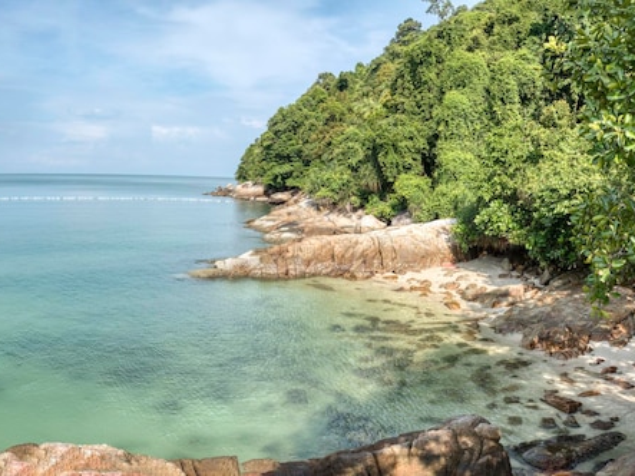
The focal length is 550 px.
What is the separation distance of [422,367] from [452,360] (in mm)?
1151

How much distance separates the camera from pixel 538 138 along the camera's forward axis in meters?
28.8

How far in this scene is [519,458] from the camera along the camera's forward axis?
11352mm

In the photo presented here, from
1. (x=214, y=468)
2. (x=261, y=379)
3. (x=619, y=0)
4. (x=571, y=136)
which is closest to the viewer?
(x=619, y=0)

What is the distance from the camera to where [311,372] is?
58.5 feet

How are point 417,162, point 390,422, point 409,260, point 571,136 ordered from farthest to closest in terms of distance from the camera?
point 417,162 → point 409,260 → point 571,136 → point 390,422

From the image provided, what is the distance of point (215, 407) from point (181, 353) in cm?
557

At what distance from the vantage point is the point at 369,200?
54.1 metres

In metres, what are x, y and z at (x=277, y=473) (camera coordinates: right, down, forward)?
(-0.69, 4.08, 9.52)

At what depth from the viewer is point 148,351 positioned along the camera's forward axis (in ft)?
68.5

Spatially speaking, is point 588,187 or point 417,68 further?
point 417,68

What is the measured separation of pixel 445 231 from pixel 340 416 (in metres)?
21.6

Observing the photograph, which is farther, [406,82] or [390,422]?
[406,82]

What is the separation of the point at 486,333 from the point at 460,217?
42.2ft

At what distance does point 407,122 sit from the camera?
170 ft

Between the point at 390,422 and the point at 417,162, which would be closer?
the point at 390,422

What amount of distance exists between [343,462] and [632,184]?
26.0 feet

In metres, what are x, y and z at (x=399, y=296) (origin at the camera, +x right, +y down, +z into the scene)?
(4.12, 2.92, 27.38)

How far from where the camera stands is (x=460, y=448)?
9.64 meters

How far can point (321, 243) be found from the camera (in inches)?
1353

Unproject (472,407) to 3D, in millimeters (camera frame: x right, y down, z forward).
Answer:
(4058, 4445, 14182)

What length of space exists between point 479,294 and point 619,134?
20.1 meters

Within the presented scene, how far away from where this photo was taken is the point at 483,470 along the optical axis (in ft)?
31.0
